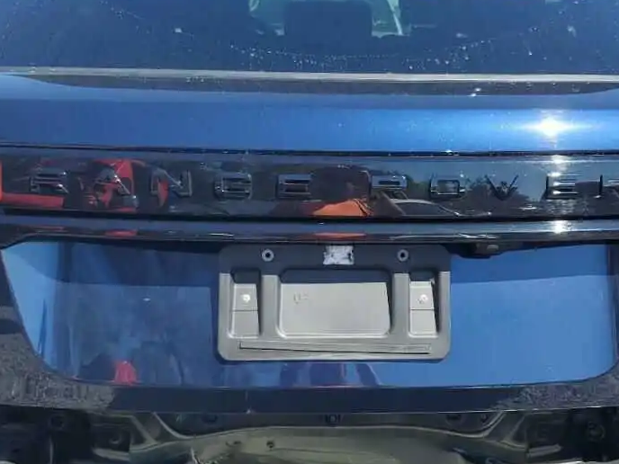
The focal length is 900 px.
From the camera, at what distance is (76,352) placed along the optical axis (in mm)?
1814

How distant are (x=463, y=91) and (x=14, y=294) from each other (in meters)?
1.00

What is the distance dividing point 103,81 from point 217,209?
40 cm

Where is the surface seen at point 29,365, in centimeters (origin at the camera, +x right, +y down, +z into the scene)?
(-56, 27, 183)

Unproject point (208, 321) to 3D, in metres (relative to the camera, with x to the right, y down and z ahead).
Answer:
(-0.20, 0.18, 1.78)

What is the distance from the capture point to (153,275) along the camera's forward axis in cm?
179

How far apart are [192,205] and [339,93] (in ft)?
1.21

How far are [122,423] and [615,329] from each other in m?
1.08

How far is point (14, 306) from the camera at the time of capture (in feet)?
5.97

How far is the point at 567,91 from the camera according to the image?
6.10 ft

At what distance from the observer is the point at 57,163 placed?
1755mm

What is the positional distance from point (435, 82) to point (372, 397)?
2.22 ft

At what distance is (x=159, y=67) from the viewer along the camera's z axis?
2.01 metres

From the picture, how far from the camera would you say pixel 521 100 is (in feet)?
5.89

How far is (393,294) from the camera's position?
1.77 m

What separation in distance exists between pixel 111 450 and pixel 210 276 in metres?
0.55

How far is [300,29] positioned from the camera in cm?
214

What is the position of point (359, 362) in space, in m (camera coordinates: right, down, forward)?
(0.10, 0.26, 1.79)
